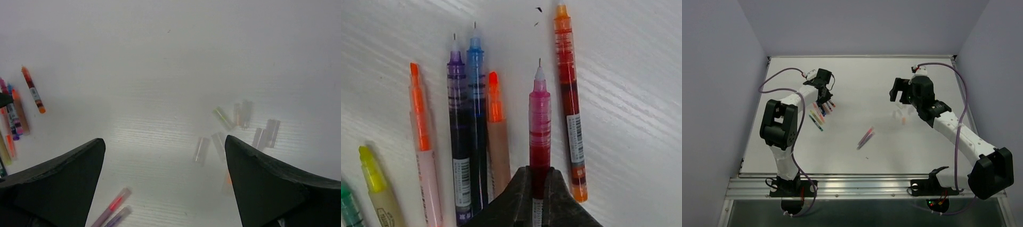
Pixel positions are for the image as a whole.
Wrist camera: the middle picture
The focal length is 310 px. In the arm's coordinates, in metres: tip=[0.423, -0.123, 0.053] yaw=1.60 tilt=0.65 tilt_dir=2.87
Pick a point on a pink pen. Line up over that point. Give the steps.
Pink pen: at (538, 121)
Where the gripper would land: (540, 174)
Gap right in the image ~ 0.000 m
Gap up in the image ~ 0.027 m
Image right, in the arm's axes = (cos(yaw), sin(yaw)) = (cos(1.60), sin(1.60)) = (-0.029, 1.000)
Image up, in the arm's axes = (-sin(yaw), cos(yaw)) = (-1.000, -0.029)
Move = gap right * image right + gap up * image up = 0.000 * (-0.029, 1.000) + 0.027 * (-1.000, -0.029) = (-0.027, -0.001) m
Target = tip + move = (0.423, -0.123) + (-0.027, -0.001) = (0.396, -0.124) m
Distance to move = sqrt((-0.027)**2 + (-0.001)**2) = 0.027 m
Lined up before the move (within 0.02 m)? 0.027 >= 0.02, so no
